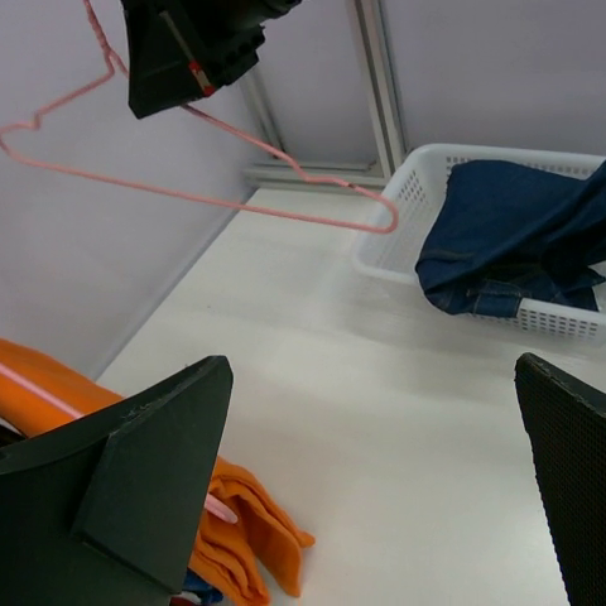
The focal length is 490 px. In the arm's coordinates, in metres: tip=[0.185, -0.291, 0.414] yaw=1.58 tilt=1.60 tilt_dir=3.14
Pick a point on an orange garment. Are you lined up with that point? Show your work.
Orange garment: pixel (222, 537)
Spot straight below the gripper: below the picture
Offset right in the picture ≈ -0.152 m
Offset up in the picture ≈ 0.020 m
Picture right, in the arm's axes = (cos(yaw), sin(yaw)) = (cos(1.58), sin(1.58)) = (-0.009, 1.000)
Picture up, in the arm's axes = (-sin(yaw), cos(yaw)) = (-1.000, -0.009)
Move = offset right × picture right + offset up × picture up = -0.152 × (-0.009, 1.000) + 0.020 × (-1.000, -0.009) = (-0.019, -0.152) m
New position = tip + move = (0.185, -0.291) + (-0.019, -0.152) = (0.166, -0.443) m
Length of the move = √((-0.019)² + (-0.152)²) = 0.153 m
Lined up (within 0.02 m)? 0.153 ≥ 0.02, so no
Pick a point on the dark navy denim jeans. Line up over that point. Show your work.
Dark navy denim jeans: pixel (519, 232)
Spot straight below the gripper: below the picture
Offset right in the picture ≈ 0.106 m
Offset up in the picture ≈ 0.310 m
Picture right, in the arm's axes = (cos(yaw), sin(yaw)) = (cos(1.58), sin(1.58)) = (-0.009, 1.000)
Picture up, in the arm's axes = (-sin(yaw), cos(yaw)) = (-1.000, -0.009)
Move = offset right × picture right + offset up × picture up = 0.106 × (-0.009, 1.000) + 0.310 × (-1.000, -0.009) = (-0.311, 0.103) m
New position = tip + move = (0.185, -0.291) + (-0.311, 0.103) = (-0.126, -0.188) m
Length of the move = √((-0.311)² + 0.103²) = 0.328 m
Already lined up (within 0.02 m)? 0.328 ≥ 0.02, so no
